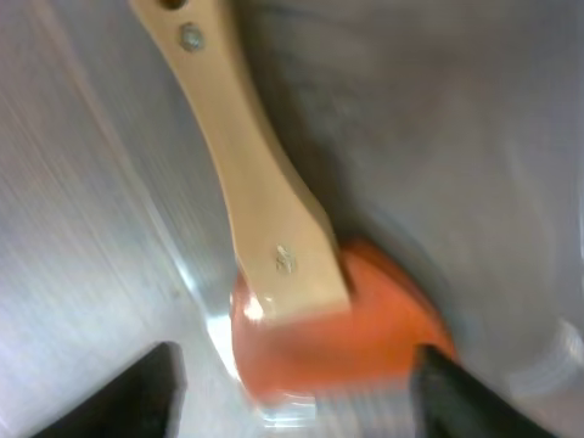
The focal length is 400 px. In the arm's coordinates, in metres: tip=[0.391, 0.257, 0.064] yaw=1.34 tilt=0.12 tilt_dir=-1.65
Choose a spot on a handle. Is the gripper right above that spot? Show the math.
Handle: pixel (280, 225)
Going straight down, the gripper lands at: (309, 259)
Gap right in the image ≈ -0.010 m
Gap up in the image ≈ 0.012 m
Image right, in the arm's axes = (cos(yaw), sin(yaw)) = (cos(1.34), sin(1.34)) = (0.229, 0.973)
Image up, in the arm's axes = (-sin(yaw), cos(yaw)) = (-0.973, 0.229)
Move = gap right × image right + gap up × image up = -0.010 × (0.229, 0.973) + 0.012 × (-0.973, 0.229) = (-0.014, -0.007) m
New position = tip + move = (0.391, 0.257) + (-0.014, -0.007) = (0.377, 0.250) m
Length of the move = √((-0.014)² + (-0.007)²) = 0.016 m
Lined up (within 0.02 m)? 0.016 < 0.02, so yes
